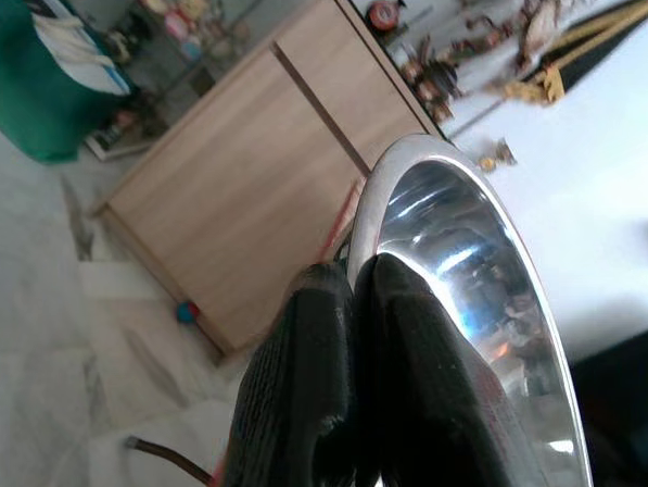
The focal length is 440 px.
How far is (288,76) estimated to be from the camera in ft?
3.240

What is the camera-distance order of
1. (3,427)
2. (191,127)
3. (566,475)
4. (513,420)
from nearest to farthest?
(513,420)
(566,475)
(3,427)
(191,127)

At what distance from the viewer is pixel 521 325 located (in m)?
0.205

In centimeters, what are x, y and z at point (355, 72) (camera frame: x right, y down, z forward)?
(6.8, -37.1, 95.9)

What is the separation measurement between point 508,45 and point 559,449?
1.222m

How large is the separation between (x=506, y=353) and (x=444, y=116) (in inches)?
35.81

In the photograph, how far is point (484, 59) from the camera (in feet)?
3.915

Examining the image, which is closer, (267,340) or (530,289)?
(267,340)

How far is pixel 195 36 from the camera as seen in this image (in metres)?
1.310

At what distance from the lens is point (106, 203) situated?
1.206 m

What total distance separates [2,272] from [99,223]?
34.3 centimetres

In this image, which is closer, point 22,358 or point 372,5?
point 22,358

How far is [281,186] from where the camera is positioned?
42.63 inches

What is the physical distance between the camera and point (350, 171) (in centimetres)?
103.8

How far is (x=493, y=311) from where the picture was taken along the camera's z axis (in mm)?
205

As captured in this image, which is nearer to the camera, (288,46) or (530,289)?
(530,289)

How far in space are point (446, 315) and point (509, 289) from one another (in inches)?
5.66

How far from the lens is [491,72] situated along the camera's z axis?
1.232m

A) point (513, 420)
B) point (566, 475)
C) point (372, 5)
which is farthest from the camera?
point (372, 5)

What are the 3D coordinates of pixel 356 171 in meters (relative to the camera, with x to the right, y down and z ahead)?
(0.076, -0.168, 1.036)

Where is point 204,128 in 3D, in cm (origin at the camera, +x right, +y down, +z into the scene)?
(-29.0, -27.7, 106.7)

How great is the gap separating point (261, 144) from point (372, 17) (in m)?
0.612

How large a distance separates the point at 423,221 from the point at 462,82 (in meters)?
1.194
